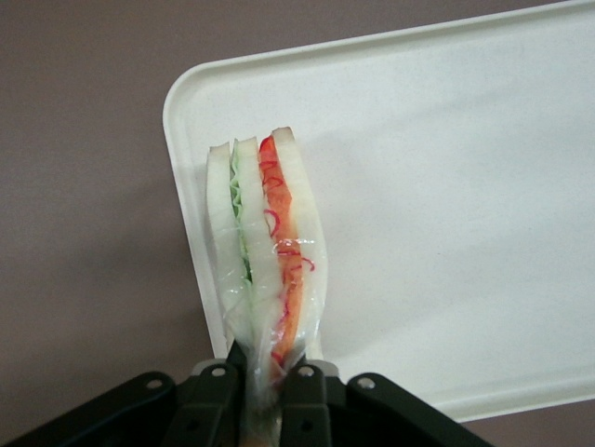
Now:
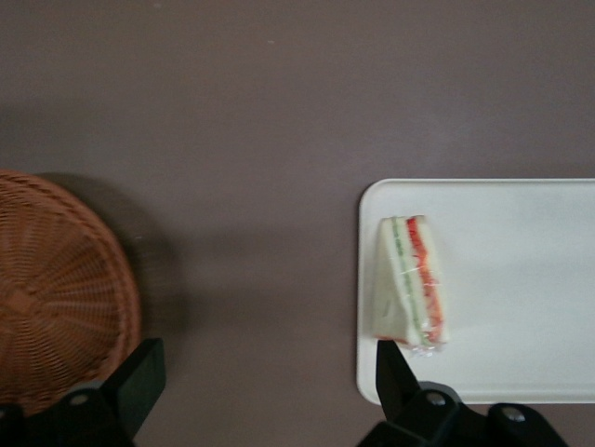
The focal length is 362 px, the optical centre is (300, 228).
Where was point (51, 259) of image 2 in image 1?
out of view
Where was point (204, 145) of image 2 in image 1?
out of view
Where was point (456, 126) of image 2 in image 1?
out of view
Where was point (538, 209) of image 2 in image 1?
[489, 78]
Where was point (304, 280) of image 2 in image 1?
[106, 275]
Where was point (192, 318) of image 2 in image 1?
out of view
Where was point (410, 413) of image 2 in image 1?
on the gripper
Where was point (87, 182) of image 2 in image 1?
out of view
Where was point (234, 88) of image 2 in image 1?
out of view
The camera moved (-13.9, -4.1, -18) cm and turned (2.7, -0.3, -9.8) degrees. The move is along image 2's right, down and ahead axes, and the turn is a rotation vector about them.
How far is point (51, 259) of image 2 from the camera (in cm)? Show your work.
In image 1: out of view, so can't triangulate
Estimated depth ≈ 39.7 cm
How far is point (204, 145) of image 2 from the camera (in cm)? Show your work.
In image 1: out of view, so can't triangulate
Estimated depth ≈ 40.4 cm
